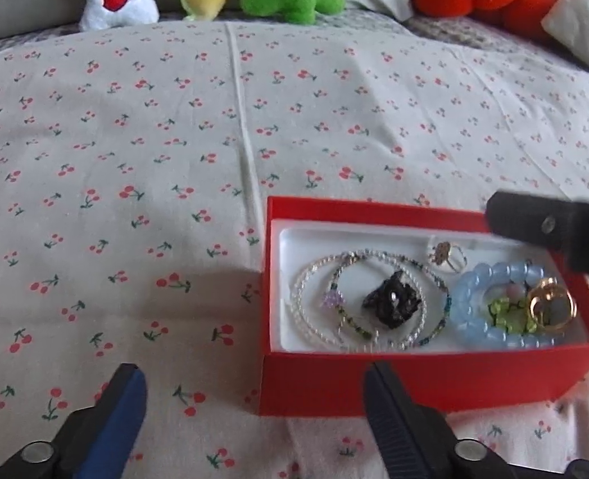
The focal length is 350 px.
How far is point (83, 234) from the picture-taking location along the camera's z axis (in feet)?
0.808

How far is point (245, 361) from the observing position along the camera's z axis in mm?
202

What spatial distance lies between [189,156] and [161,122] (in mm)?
64

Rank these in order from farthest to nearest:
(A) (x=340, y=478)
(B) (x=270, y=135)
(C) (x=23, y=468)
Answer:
(B) (x=270, y=135) → (A) (x=340, y=478) → (C) (x=23, y=468)

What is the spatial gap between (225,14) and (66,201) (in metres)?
0.463

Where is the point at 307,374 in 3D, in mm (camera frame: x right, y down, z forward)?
(5, 52, 155)

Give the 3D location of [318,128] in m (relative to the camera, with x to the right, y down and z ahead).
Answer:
(0.022, -0.099, 0.361)

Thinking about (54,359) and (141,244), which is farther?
(141,244)

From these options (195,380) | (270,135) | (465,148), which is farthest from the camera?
(465,148)

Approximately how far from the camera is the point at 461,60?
0.488 metres

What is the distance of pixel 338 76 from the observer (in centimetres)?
40.2

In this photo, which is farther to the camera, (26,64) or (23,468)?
(26,64)

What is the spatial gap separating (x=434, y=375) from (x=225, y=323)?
0.368 ft

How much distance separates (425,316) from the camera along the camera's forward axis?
0.192 m

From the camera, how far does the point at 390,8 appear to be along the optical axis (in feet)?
2.423

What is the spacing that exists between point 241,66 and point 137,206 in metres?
0.209

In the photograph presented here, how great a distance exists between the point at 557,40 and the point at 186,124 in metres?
0.802

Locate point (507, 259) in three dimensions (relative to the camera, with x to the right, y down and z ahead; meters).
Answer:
(0.128, 0.011, 0.224)

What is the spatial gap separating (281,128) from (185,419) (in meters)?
0.263

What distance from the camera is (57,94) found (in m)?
0.345

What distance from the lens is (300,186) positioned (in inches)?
11.64

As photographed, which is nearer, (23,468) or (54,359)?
(23,468)

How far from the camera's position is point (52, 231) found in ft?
0.803
